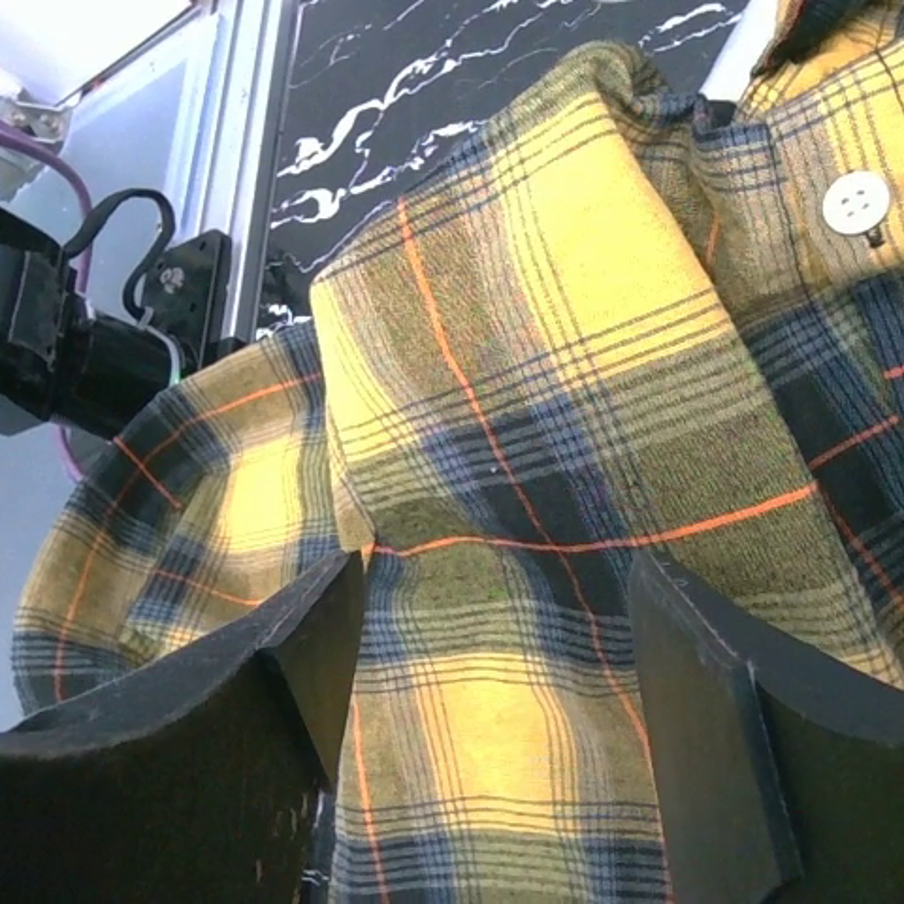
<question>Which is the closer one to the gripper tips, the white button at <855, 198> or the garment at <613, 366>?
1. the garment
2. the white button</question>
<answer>1</answer>
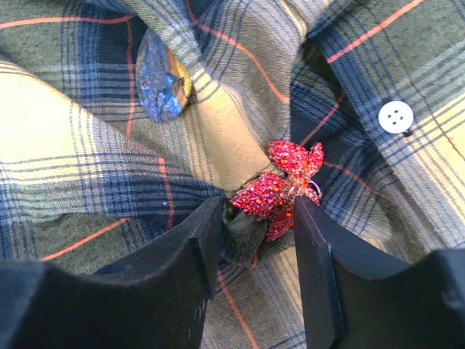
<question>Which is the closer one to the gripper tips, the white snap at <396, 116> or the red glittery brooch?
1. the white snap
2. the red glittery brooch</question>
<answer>2</answer>
